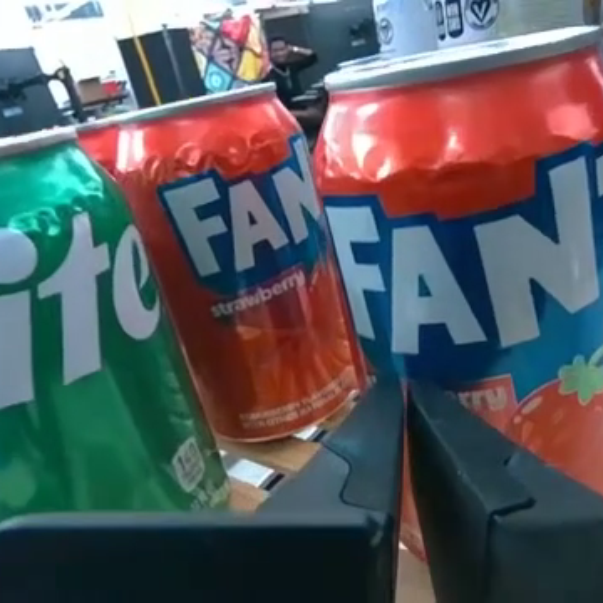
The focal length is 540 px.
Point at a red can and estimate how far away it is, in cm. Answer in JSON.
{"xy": [203, 156], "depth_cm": 15.7}
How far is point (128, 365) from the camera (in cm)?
12.7
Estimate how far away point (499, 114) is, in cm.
8.7
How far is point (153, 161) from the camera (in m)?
0.157
